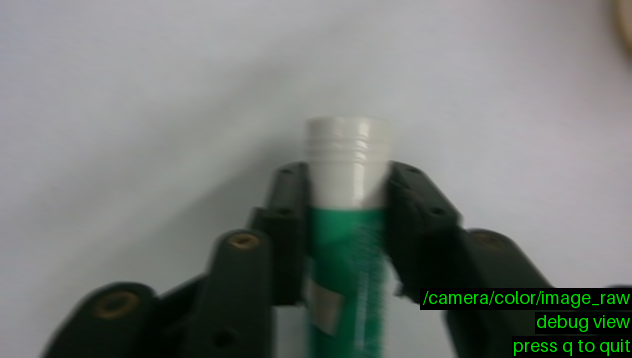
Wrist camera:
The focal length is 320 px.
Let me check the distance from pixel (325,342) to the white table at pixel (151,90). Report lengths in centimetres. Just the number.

13.7

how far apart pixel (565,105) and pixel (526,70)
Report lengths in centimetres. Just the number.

2.4

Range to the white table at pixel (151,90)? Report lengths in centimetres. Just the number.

15.3

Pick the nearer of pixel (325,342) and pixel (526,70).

pixel (325,342)

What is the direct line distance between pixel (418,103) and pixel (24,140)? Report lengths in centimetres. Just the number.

18.5

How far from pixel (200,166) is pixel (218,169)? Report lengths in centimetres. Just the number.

0.8

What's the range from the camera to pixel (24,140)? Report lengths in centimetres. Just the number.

15.0

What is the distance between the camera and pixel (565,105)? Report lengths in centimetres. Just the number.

15.1

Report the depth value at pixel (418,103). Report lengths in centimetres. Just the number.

15.1

